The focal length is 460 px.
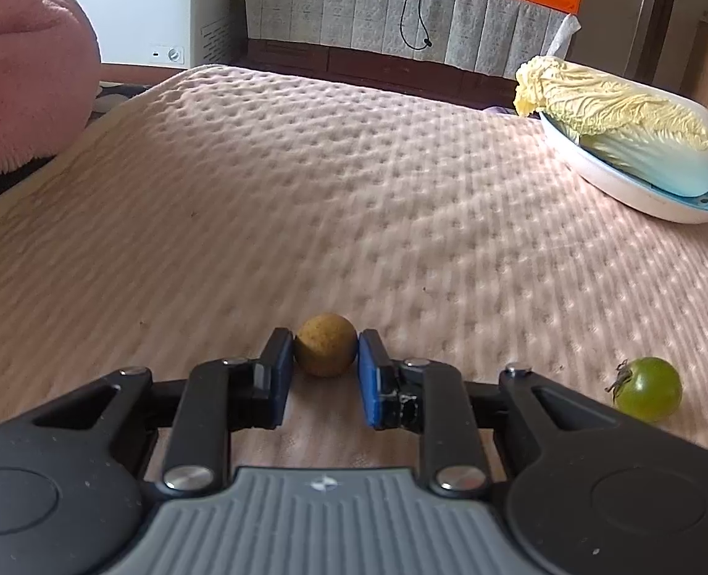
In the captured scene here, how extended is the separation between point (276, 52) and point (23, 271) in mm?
1640

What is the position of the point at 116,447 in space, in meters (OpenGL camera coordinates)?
(-0.041, -0.029, -0.070)

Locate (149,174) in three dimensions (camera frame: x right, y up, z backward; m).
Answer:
(-0.121, 0.065, -0.248)

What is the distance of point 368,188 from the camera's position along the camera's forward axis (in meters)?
0.27

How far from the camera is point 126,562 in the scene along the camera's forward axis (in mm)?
45

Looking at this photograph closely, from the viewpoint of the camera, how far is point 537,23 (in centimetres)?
129.9

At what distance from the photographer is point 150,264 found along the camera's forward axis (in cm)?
19.6

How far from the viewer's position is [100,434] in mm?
69

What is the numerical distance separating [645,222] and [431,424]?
30.4 centimetres

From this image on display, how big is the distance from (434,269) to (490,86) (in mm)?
1534

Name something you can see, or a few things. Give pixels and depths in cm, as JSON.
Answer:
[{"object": "green tomato", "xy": [647, 390], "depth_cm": 15.6}, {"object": "table", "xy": [265, 191], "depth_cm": 25.2}, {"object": "small brown fruit", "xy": [325, 353], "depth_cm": 15.4}]

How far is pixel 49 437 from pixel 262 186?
0.21 meters

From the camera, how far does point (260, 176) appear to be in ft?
0.87

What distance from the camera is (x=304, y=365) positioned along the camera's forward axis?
15.9 cm

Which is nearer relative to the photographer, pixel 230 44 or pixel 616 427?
pixel 616 427

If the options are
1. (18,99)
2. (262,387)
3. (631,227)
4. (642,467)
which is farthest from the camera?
(631,227)

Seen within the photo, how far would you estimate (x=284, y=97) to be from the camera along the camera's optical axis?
14.35 inches

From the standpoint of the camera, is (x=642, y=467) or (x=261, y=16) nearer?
(x=642, y=467)
